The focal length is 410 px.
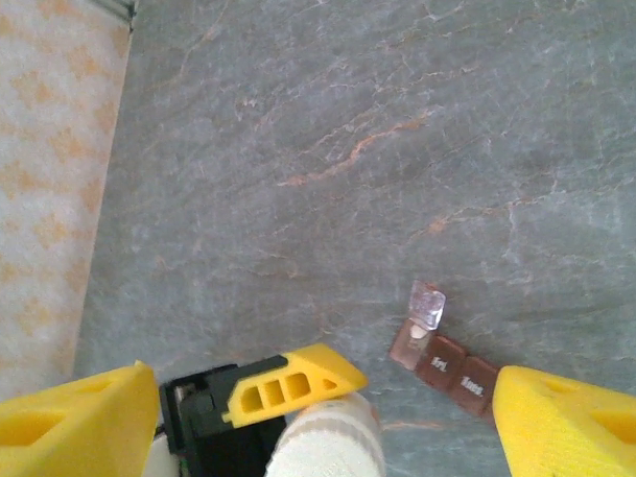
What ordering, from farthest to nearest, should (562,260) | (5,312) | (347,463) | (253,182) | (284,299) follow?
(5,312)
(253,182)
(284,299)
(562,260)
(347,463)

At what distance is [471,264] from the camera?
1.106 feet

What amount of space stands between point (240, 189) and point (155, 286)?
191mm

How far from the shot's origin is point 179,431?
8.06 inches

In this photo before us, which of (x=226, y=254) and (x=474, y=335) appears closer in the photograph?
(x=474, y=335)

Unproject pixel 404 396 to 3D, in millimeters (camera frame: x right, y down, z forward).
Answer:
(76, 138, 356)

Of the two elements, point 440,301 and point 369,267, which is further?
point 369,267

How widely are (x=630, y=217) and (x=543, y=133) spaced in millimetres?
88

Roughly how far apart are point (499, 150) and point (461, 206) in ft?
0.18

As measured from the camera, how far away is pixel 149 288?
1.848 ft

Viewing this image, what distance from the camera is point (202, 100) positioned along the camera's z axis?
54.7cm

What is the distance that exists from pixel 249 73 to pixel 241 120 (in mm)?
60

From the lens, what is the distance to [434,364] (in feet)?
1.06

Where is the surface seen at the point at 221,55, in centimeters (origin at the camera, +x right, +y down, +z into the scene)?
(-12.7, -24.1, 53.5)

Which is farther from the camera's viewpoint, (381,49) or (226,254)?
(226,254)

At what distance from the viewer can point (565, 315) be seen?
0.30 meters

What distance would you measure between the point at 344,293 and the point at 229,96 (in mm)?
298

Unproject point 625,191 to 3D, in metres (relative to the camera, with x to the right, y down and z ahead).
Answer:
(0.220, -0.034, 0.285)

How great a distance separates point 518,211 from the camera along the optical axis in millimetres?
322

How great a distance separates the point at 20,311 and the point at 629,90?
2.673ft

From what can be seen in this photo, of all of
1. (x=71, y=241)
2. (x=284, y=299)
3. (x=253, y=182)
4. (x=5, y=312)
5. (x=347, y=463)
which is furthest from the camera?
(x=71, y=241)

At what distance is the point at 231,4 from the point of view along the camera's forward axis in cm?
53.7

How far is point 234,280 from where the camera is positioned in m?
0.48
